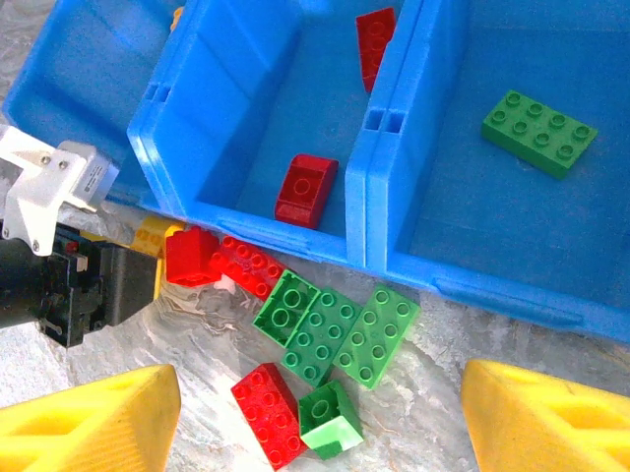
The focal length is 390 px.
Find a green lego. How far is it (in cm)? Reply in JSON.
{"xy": [530, 130], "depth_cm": 25.7}
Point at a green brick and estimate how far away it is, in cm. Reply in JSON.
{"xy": [372, 341], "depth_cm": 25.4}
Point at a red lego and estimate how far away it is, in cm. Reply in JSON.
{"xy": [268, 403], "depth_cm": 26.4}
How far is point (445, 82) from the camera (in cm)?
25.9
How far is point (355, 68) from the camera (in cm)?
33.7
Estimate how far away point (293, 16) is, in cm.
35.1
